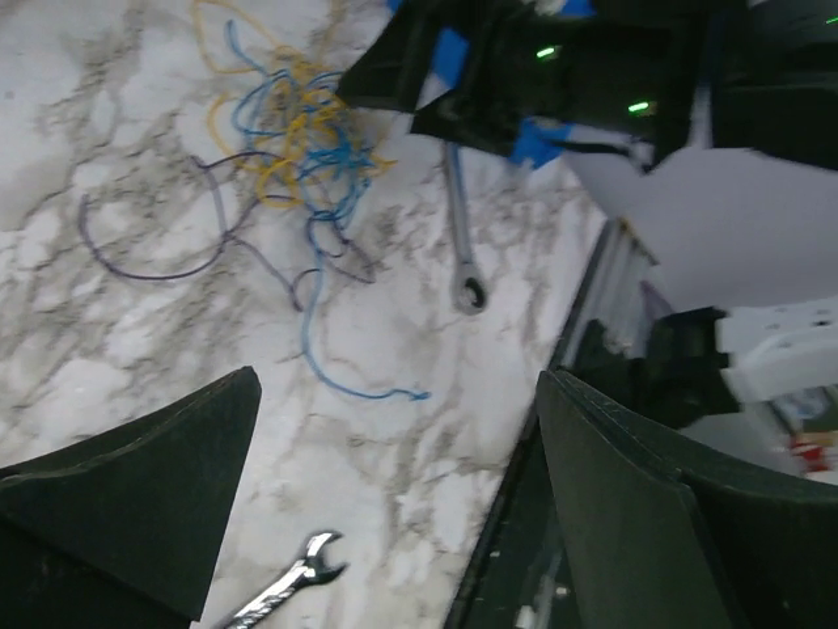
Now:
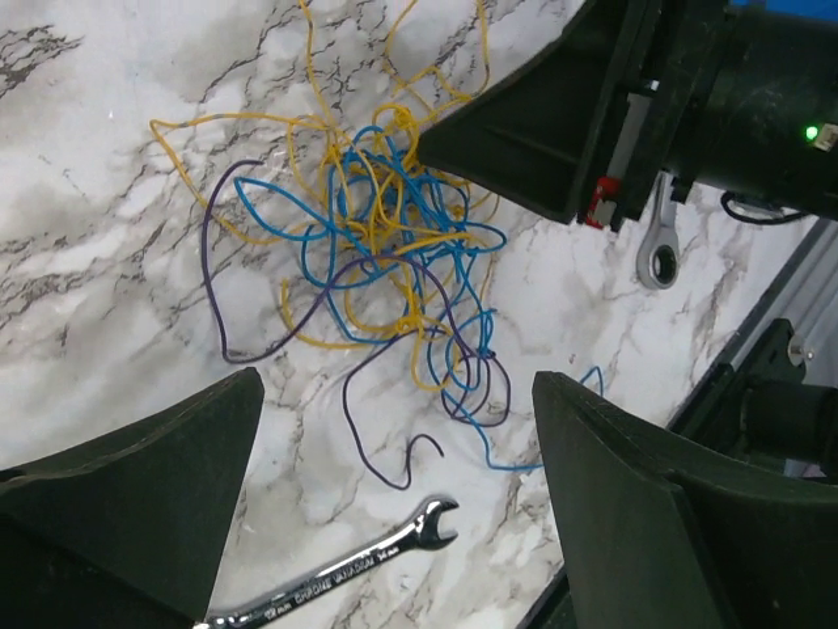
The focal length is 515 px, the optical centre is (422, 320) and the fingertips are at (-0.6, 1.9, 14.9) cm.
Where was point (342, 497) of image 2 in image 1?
[225, 552]
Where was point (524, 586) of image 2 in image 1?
[430, 602]
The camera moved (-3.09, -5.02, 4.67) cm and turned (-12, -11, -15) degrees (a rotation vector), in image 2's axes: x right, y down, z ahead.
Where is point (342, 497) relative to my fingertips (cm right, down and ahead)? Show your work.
Same point in image 1: (225, 552)
Lens distortion: small
Without the rotation = (225, 552) rotated by (12, 11, 15) degrees = (306, 384)
Shift in y = 384 - 497 = -113 px
Pixels from centre = 384 - 320 = 64 px
Depth = (focal length * move down - pixels from centre * move ahead) / shift = (515 * (-5.02) - 64 * 4.67) / (-113) = (-2585.3 - 298.88) / (-113) = -2884.18 / (-113) = 25.5 cm
Right of the camera = (x - centre x) * depth / focal length = (342 - 422) * 25.5 / 515 = -4.0 cm
Down from the camera = (y - centre y) * depth / focal length = (497 - 320) * 25.5 / 515 = 8.8 cm
From the fingertips = (right, down, depth) - fingertips = (-4.0, 8.8, 25.5) - (-0.6, 1.9, 14.9) = (-3.4, 6.9, 10.6) cm
If I closed now, would that point be between the fingertips? no
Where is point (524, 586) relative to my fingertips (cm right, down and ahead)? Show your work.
Same point in image 1: (430, 602)
Lens distortion: small
Without the rotation = (430, 602) rotated by (12, 11, 15) degrees = (470, 483)
Shift in y = 483 - 586 = -103 px
Pixels from centre = 483 - 320 = 163 px
Depth = (focal length * move down - pixels from centre * move ahead) / shift = (515 * (-5.02) - 163 * 4.67) / (-103) = (-2585.3 - 761.21) / (-103) = -3346.51 / (-103) = 32.5 cm
Right of the camera = (x - centre x) * depth / focal length = (524 - 422) * 32.5 / 515 = 6.4 cm
Down from the camera = (y - centre y) * depth / focal length = (586 - 320) * 32.5 / 515 = 16.8 cm
From the fingertips = (right, down, depth) - fingertips = (6.4, 16.8, 32.5) - (-0.6, 1.9, 14.9) = (7.0, 14.9, 17.6) cm
If I closed now, would that point be between the fingertips? no
